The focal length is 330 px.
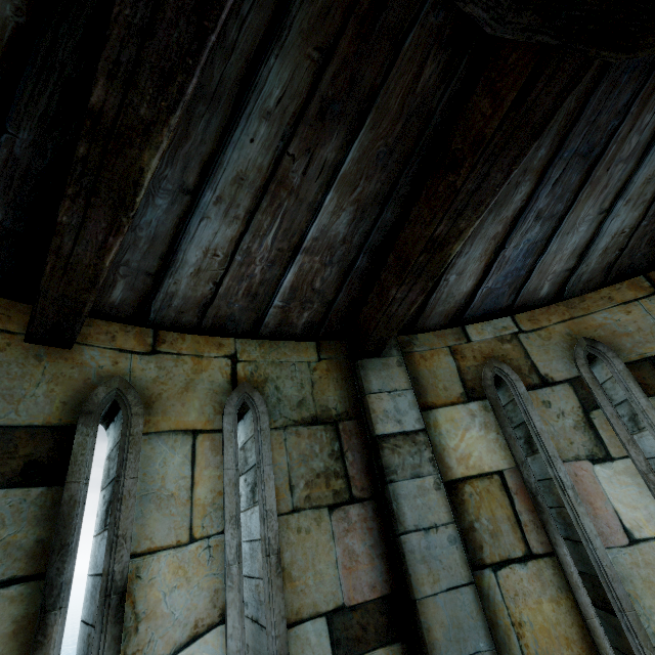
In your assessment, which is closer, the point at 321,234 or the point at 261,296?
the point at 321,234

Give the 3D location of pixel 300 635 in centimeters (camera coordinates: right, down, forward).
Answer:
(-17, 195, 208)

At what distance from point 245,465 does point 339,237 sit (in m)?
2.02

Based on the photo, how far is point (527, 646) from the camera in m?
2.32

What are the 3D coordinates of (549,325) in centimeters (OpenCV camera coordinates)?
(233, -2, 345)

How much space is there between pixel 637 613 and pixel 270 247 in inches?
143

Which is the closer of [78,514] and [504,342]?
[78,514]

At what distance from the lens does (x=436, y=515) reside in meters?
2.57

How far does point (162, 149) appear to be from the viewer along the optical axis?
3.89 ft

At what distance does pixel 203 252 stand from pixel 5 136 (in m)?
0.93

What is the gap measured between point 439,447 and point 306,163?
2587mm

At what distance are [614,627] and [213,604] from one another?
292 centimetres

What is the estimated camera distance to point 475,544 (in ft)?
8.55

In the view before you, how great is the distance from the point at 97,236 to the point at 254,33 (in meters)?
1.04

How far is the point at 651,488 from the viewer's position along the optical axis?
2637 millimetres

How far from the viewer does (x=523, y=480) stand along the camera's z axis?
2.83 m

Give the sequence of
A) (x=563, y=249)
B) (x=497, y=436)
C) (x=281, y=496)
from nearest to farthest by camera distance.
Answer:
(x=281, y=496) → (x=563, y=249) → (x=497, y=436)

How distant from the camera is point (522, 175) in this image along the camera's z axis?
1940mm

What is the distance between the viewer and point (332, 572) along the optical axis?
232 cm

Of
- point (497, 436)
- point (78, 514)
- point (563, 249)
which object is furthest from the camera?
point (497, 436)

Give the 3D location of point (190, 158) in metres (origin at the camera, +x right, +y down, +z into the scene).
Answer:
(-0.63, -0.78, 1.51)

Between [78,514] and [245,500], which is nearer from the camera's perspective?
[78,514]

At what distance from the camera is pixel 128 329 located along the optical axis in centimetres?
251
